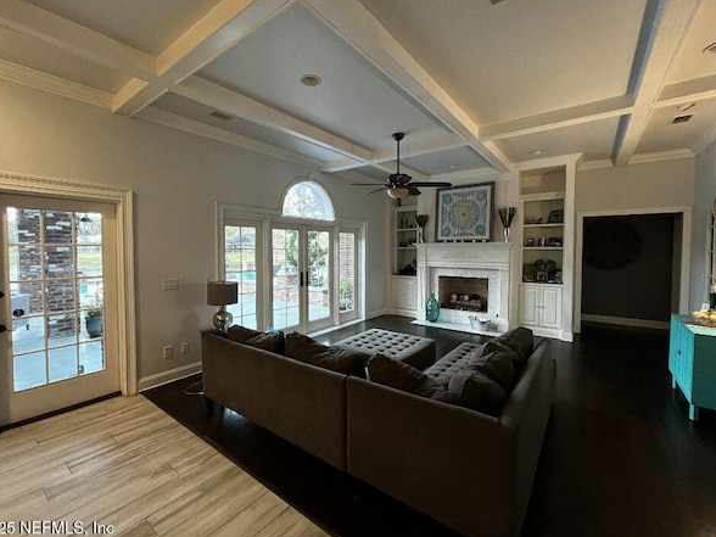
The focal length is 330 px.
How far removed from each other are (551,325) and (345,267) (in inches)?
147

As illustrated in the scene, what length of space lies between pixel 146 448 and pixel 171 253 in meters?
1.97

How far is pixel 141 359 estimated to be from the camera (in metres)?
3.47

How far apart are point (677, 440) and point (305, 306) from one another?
4.50m

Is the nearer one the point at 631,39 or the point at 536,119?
the point at 631,39

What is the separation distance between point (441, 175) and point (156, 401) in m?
5.77

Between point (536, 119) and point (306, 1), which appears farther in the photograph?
point (536, 119)

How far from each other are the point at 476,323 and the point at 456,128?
367 cm

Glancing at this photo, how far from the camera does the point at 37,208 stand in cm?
283

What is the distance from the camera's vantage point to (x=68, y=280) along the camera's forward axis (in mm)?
3033

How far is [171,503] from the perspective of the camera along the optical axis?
1.97 metres

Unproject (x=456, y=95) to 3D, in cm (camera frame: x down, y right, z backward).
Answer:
(-170, 96, -324)

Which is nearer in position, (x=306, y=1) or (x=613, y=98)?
(x=306, y=1)

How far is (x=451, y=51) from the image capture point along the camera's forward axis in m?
2.51

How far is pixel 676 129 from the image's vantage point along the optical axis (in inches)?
162

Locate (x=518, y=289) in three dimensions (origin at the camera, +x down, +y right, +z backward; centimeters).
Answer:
(36, 285, -598)

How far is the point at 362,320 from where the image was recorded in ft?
22.1

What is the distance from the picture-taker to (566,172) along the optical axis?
5.27 meters

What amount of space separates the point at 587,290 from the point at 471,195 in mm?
3371

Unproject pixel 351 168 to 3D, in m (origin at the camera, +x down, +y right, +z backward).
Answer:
(-1.72, -0.12, -5.67)

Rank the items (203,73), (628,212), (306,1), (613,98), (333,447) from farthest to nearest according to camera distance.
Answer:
(628,212), (613,98), (203,73), (333,447), (306,1)

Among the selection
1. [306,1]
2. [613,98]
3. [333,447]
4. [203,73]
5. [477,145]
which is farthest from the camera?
[477,145]

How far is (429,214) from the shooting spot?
675cm
